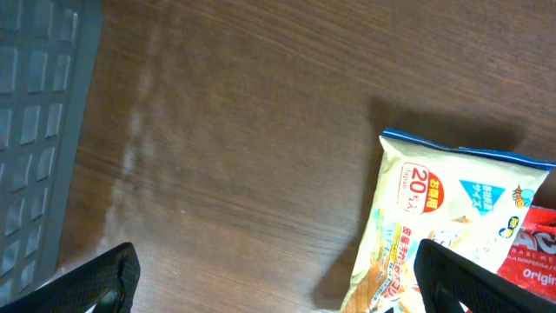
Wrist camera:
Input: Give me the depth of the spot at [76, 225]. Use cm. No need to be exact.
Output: 29cm.
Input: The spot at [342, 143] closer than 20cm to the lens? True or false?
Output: False.
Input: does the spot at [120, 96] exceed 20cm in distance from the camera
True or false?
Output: True.
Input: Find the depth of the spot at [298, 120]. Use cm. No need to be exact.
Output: 25cm.
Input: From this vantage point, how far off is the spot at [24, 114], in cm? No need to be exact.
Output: 19cm.
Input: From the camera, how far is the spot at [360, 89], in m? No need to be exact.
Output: 0.25m.
